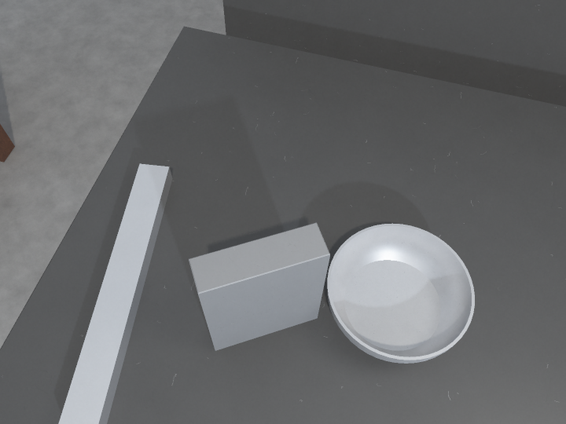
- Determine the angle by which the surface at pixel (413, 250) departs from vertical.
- Around 33 deg
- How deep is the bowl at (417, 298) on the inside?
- Around 4.1 cm
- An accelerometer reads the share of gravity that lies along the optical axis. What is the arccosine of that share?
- Around 31 deg
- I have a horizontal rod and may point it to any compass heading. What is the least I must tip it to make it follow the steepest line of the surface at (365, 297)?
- Around 0 deg
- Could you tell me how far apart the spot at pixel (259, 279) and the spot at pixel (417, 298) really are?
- Around 20.4 cm
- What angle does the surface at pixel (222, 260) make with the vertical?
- Around 90 deg
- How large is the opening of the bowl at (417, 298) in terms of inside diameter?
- Around 13.2 cm
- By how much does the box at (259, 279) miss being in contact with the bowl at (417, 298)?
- Around 0.8 cm
